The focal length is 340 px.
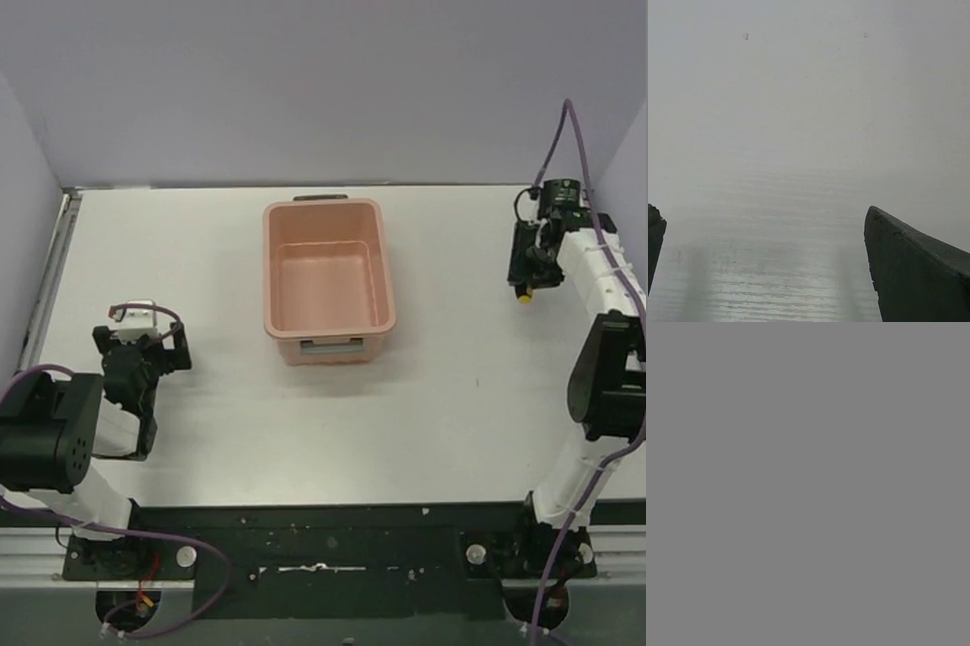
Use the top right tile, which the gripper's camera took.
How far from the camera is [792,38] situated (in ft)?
0.87

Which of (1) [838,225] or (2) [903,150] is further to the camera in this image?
(2) [903,150]

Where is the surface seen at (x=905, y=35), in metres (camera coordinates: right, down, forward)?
(0.073, -0.097, 0.275)

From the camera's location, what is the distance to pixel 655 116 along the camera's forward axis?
0.724 feet

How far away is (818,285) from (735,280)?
0.141ft

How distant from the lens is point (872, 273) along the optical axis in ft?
0.46

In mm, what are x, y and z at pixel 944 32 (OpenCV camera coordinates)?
(103, -99, 279)

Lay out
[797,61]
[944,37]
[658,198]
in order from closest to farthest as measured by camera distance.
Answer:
[658,198], [797,61], [944,37]

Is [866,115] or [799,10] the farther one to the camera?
[799,10]

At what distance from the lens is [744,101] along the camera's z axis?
0.23 meters

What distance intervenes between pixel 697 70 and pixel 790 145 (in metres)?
0.09

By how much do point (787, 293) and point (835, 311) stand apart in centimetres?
2.5

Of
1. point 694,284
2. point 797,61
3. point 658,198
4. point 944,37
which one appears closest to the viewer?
point 694,284

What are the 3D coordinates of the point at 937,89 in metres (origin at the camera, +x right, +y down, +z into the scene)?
(0.088, -0.049, 0.248)

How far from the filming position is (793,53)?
0.26 metres

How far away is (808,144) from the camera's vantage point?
218mm

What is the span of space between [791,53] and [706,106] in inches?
3.04

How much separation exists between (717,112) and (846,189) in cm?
10.0

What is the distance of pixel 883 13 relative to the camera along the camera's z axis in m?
0.29

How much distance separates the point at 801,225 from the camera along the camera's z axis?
191 mm

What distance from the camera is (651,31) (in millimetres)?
262

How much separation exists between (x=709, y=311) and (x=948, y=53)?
23.9cm

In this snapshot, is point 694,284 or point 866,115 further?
point 866,115
